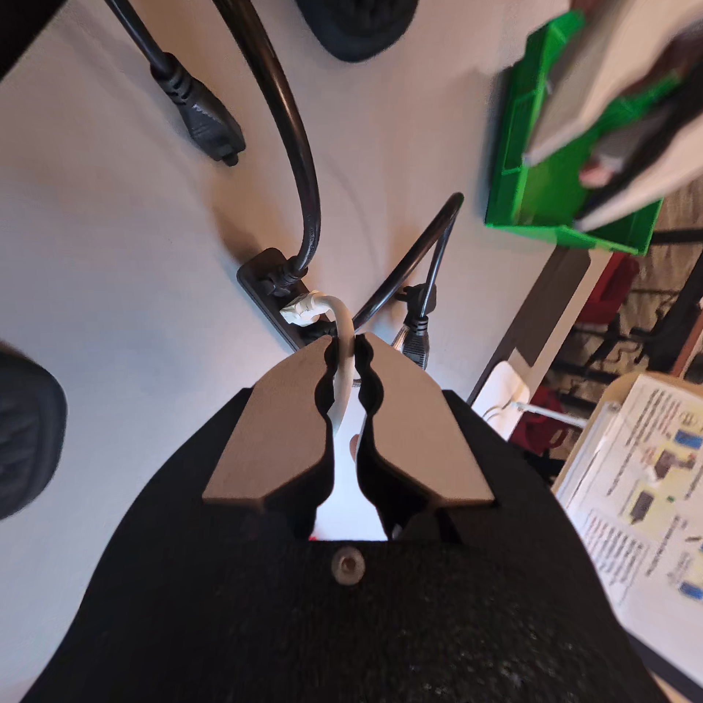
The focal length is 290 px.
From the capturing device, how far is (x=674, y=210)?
2713 millimetres

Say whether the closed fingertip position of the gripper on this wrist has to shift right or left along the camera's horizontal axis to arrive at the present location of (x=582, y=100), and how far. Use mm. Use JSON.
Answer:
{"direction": "right", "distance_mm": 92}

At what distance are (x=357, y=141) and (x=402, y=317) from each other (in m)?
0.192

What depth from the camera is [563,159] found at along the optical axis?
1.514 feet

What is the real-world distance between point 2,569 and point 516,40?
2.379ft

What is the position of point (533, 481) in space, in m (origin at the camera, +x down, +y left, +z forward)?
(0.029, -0.040, 0.066)

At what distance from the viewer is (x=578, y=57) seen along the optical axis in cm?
11.6

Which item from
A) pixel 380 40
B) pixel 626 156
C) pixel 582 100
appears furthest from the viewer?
pixel 380 40

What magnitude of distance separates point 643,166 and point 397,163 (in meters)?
0.231

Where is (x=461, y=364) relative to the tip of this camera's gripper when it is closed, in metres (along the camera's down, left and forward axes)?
(0.028, -0.172, 0.315)

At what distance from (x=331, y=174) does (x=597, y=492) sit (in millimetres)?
491

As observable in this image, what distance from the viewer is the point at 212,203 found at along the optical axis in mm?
236

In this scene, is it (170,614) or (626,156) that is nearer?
(170,614)

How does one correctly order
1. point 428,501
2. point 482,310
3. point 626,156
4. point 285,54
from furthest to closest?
1. point 482,310
2. point 285,54
3. point 626,156
4. point 428,501

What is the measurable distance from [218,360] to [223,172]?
0.155 metres

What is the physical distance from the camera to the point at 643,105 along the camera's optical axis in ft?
1.372

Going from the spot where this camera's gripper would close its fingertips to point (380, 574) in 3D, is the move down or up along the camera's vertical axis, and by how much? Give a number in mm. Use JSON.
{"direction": "down", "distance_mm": 44}

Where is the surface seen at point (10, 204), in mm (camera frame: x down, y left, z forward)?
(-90, 209, 181)

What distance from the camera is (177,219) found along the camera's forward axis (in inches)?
8.92

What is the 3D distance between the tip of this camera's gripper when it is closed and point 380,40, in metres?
0.289

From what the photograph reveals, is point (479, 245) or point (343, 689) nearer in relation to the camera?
point (343, 689)

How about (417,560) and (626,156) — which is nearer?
(417,560)

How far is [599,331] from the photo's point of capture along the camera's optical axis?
219.3 cm

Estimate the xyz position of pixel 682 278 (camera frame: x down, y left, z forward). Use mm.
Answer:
(-825, -3758, 3347)

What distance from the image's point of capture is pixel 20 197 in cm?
18.2

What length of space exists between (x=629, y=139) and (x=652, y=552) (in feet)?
1.444

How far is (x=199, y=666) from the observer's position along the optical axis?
39 millimetres
